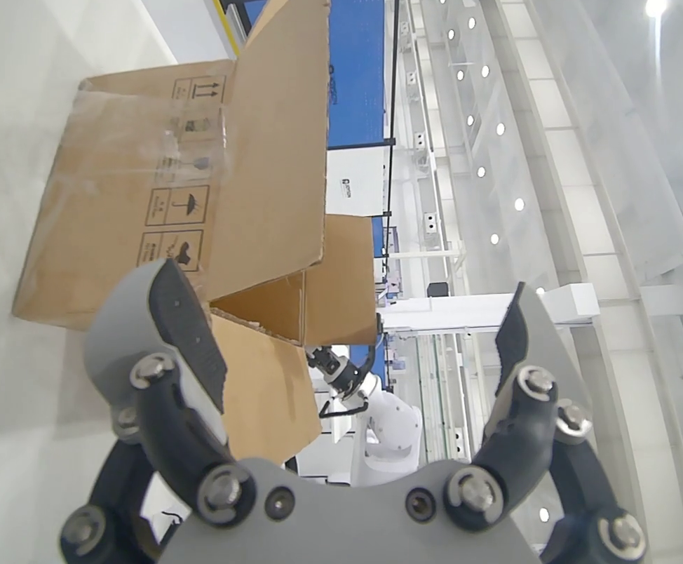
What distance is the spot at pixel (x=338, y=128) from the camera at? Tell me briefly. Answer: Around 308.6 cm.
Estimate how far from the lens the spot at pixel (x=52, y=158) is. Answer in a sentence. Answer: The spot at pixel (x=52, y=158) sits about 28.7 cm away.
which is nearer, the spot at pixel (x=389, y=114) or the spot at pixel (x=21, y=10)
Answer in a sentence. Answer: That's the spot at pixel (x=21, y=10).
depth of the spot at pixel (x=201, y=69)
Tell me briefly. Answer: 29.3 cm.
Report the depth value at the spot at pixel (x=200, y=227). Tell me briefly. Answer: 24.2 cm, roughly.
